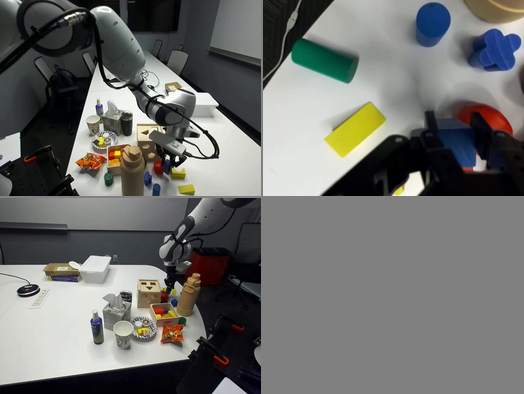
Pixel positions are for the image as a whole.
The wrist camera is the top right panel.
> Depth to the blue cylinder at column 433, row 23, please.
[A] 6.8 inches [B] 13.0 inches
[A]
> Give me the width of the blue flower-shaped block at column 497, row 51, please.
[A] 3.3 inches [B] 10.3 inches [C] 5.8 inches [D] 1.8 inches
[D]
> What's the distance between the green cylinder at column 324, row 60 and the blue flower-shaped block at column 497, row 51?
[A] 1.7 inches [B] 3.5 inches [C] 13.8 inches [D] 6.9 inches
[D]
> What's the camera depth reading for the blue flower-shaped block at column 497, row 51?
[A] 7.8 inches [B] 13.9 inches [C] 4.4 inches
[A]
